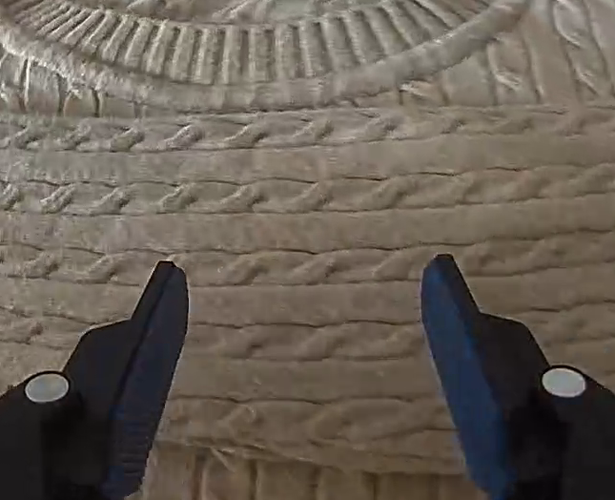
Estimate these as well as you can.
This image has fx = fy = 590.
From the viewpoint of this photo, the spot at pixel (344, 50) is 7.2 inches away.
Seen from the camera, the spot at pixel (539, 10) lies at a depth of 7.0 inches.
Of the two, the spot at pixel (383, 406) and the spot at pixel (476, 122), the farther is the spot at pixel (476, 122).
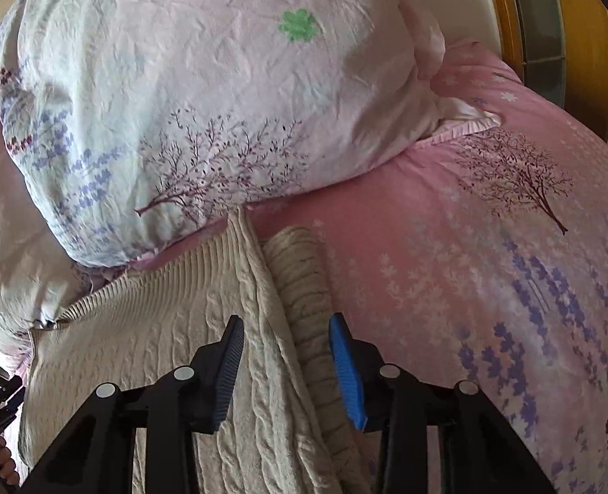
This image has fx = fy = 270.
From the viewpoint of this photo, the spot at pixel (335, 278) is 6.7 inches away.
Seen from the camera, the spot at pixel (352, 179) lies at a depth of 8.5 inches.
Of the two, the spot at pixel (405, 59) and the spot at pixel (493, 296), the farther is the spot at pixel (405, 59).
